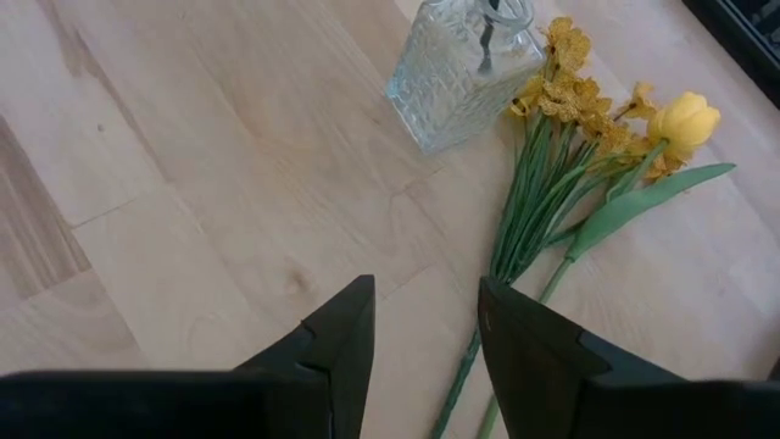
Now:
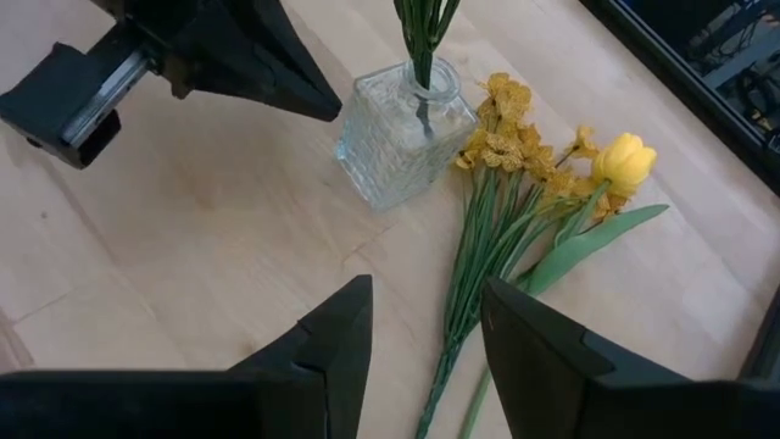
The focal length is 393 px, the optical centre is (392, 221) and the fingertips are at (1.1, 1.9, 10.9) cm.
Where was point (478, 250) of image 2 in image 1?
[529, 197]
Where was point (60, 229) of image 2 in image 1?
[116, 143]
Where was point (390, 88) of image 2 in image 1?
[457, 16]
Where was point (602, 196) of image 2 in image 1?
[658, 156]
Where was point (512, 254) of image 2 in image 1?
[562, 205]
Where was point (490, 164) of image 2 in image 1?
[546, 111]
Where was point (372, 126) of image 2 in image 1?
[434, 56]
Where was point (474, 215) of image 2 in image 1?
[527, 160]
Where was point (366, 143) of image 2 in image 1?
[424, 77]
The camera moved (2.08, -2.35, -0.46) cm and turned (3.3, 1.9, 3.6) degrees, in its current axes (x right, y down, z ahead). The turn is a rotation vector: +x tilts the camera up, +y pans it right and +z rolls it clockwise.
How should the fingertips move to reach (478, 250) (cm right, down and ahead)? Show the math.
In image 1: (529, 197)
Lens distortion: small
Without the rotation = (529, 197) rotated by (-3.3, -1.9, -3.6) degrees = (513, 212)
Parallax in y = 212 - 250 = -38 px
Pixels from centre = 212 - 221 = -9 px
Depth = (focal length × move down - pixels from centre × move ahead) / parallax = (393 × (-2.35) - (-9) × (-0.46)) / (-38) = (-923.55 - 4.14) / (-38) = -927.69 / (-38) = 24.4 cm
Right of the camera = (x - centre x) × depth / focal length = (478 - 392) × 24.4 / 393 = 5.3 cm
Down from the camera = (y - centre y) × depth / focal length = (250 - 221) × 24.4 / 393 = 1.8 cm
From the fingertips = (right, down, depth) - fingertips = (5.3, 1.8, 24.4) - (1.1, 1.9, 10.9) = (4.2, -0.1, 13.5) cm
Between the fingers? no
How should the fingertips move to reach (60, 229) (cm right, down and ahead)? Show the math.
In image 1: (116, 143)
Lens distortion: small
Without the rotation = (116, 143) rotated by (-3.3, -1.9, -3.6) degrees = (95, 183)
Parallax in y = 183 - 229 = -46 px
Pixels from centre = 183 - 221 = -38 px
Depth = (focal length × move down - pixels from centre × move ahead) / parallax = (393 × (-2.35) - (-38) × (-0.46)) / (-46) = (-923.55 - 17.48) / (-46) = -941.03 / (-46) = 20.5 cm
Right of the camera ≈ -17.5 cm
Down from the camera ≈ 0.5 cm
From the fingertips = (right, down, depth) - fingertips = (-17.5, 0.5, 20.5) - (1.1, 1.9, 10.9) = (-18.6, -1.4, 9.6) cm
Between the fingers? no
